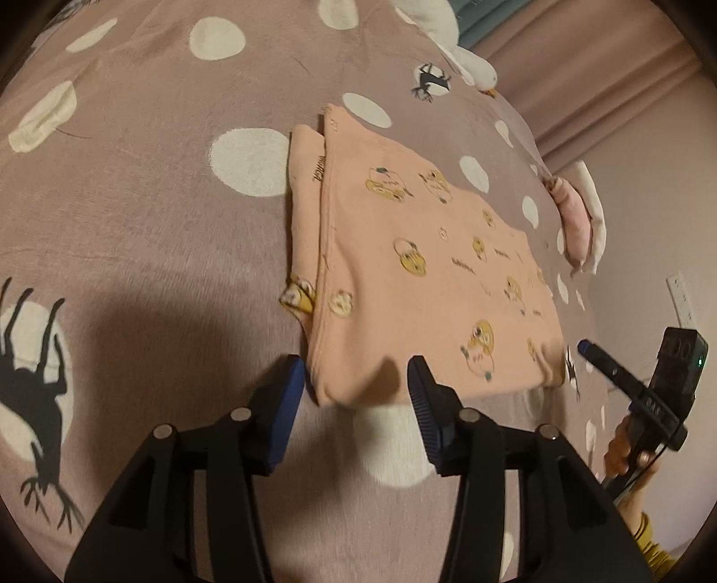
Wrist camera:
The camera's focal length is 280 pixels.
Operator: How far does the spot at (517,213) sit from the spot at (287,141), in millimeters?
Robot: 426 mm.
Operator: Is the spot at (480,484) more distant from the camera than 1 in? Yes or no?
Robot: Yes.
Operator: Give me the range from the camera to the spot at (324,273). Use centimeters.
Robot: 14.4 cm.
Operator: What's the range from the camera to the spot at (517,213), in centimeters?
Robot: 42.8 cm.
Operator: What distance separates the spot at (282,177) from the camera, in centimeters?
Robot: 16.2 cm.
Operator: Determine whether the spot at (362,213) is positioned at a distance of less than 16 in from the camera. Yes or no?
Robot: Yes.
